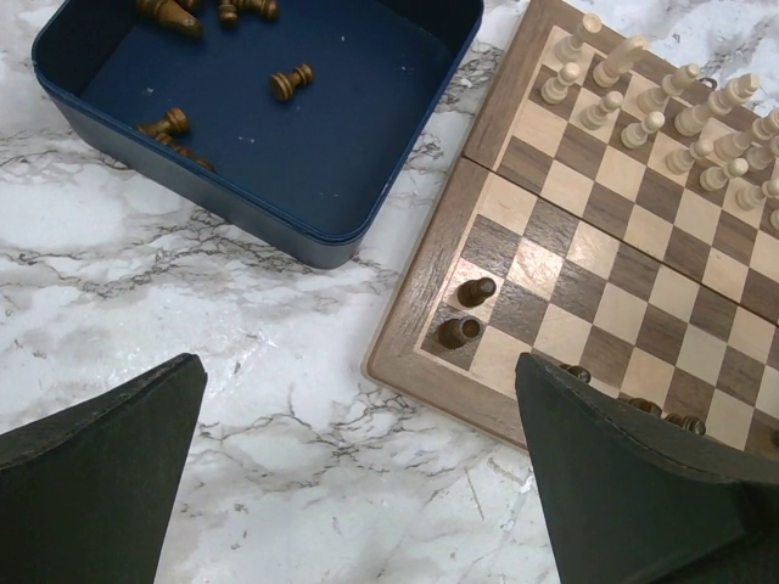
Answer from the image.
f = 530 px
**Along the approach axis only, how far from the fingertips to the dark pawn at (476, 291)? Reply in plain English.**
10.4 cm more.

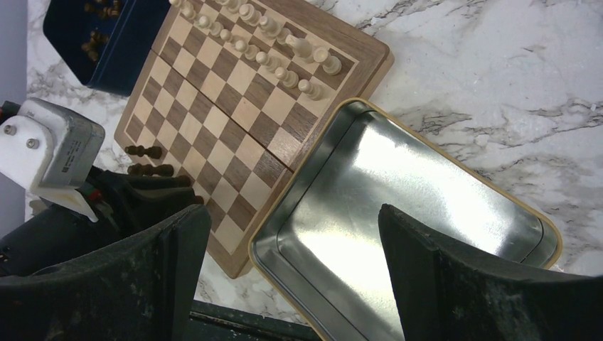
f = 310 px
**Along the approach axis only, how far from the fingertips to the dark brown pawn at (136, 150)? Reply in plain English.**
18.0 cm more.

